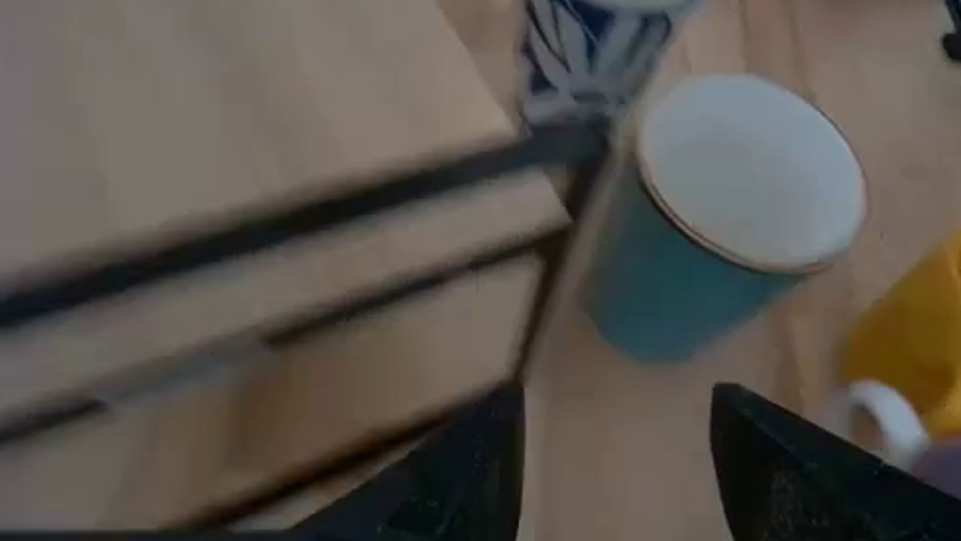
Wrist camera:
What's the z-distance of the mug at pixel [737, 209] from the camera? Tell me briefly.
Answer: From where the picture was taken, the mug at pixel [737, 209] is about 22.9 centimeters away.
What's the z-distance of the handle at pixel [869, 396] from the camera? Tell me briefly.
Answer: From where the picture was taken, the handle at pixel [869, 396] is about 25.1 centimeters away.
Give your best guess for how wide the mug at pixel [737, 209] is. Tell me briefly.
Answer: The physical width of the mug at pixel [737, 209] comes out to 8.1 centimeters.
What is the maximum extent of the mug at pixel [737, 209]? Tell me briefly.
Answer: The longest visible dimension of the mug at pixel [737, 209] is 12.2 centimeters.
